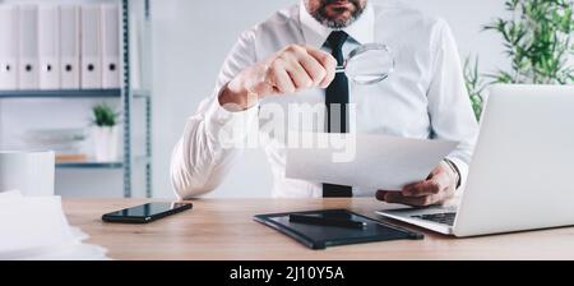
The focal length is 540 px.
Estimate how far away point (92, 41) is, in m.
2.01
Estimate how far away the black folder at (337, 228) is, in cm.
72.3
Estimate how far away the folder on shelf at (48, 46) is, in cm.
201.0
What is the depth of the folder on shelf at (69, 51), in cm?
200.4
